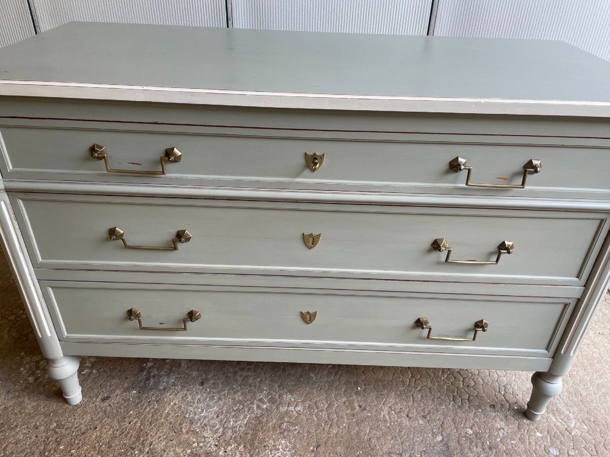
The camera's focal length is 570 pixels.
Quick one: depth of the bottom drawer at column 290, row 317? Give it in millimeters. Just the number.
1071

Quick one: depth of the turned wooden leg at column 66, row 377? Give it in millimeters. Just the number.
1136

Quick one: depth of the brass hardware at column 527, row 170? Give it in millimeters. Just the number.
891

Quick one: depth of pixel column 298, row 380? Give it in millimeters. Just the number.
1251

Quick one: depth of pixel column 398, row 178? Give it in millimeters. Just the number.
916

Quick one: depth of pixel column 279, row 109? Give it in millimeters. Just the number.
864

